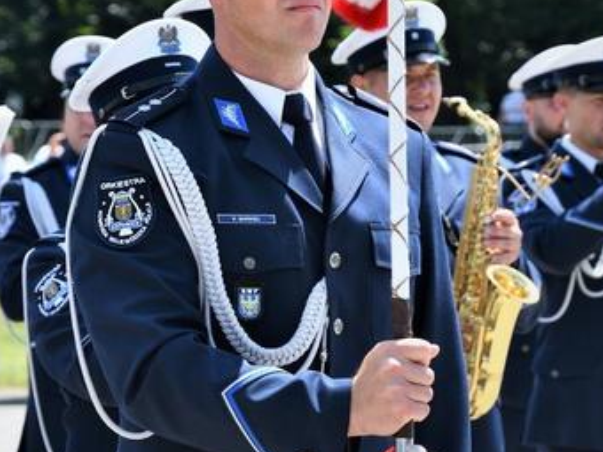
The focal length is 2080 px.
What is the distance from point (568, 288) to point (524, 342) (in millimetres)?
795

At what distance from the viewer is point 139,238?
3721 mm

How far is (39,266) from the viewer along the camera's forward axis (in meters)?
6.06

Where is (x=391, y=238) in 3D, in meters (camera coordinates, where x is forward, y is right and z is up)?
(3.71, 0.16, -0.02)

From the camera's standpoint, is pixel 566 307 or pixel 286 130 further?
pixel 566 307

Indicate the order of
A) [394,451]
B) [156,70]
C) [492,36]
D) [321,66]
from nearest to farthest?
[394,451], [156,70], [321,66], [492,36]

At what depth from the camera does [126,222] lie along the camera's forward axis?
12.3ft

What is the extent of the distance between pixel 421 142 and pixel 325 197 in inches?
11.1

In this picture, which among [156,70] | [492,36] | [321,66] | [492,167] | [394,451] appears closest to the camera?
[394,451]

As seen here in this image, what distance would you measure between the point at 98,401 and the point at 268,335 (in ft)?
1.62

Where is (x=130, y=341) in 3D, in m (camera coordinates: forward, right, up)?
(3.65, -0.30, -0.20)

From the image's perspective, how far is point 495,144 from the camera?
7312 mm

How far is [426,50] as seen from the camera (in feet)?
23.6

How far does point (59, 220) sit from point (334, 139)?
3477mm

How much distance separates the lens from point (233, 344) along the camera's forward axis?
3743 millimetres

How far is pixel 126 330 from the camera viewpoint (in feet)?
12.0

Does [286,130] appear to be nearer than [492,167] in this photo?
Yes

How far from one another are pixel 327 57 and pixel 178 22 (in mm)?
30253

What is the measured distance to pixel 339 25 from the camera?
37.1 m

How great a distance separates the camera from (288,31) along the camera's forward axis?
150 inches

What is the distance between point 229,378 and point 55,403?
139 inches

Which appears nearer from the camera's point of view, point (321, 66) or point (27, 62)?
point (321, 66)

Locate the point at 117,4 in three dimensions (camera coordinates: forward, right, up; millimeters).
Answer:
(50478, -4470, 5403)
